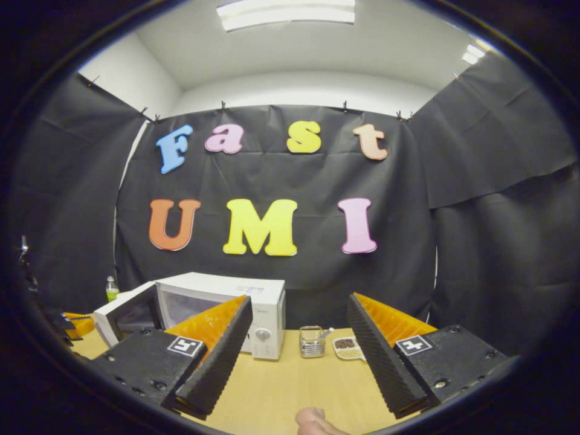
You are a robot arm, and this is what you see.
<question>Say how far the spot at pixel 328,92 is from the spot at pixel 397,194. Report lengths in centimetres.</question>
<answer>I get 105.7 centimetres.</answer>
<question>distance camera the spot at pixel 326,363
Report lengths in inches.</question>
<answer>The depth is 16.6 inches.</answer>
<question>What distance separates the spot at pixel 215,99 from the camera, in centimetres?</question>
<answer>Close to 147.1 centimetres.</answer>
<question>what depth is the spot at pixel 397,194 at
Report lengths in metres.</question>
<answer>Somewhere near 0.930 metres.</answer>
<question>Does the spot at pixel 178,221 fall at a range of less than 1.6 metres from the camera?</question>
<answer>Yes</answer>
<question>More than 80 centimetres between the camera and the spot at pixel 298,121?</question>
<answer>Yes</answer>
